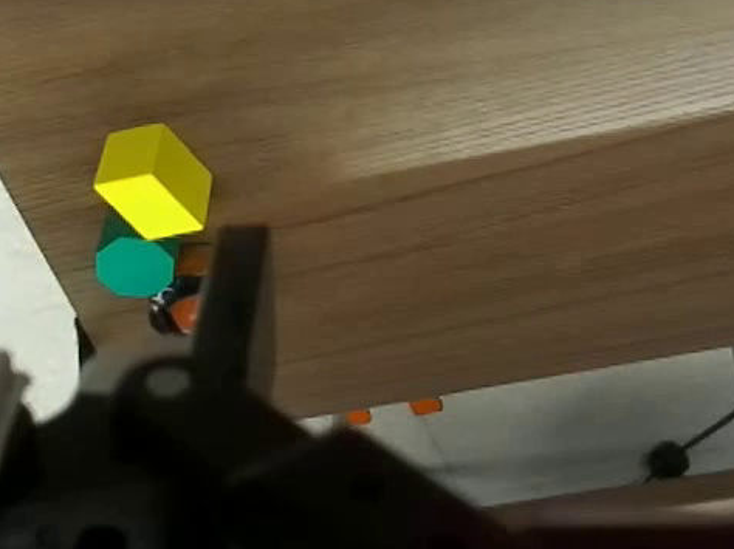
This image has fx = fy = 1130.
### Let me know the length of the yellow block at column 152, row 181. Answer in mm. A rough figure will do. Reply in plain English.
The longest visible dimension of the yellow block at column 152, row 181 is 63 millimetres.

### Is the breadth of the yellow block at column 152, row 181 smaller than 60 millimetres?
yes

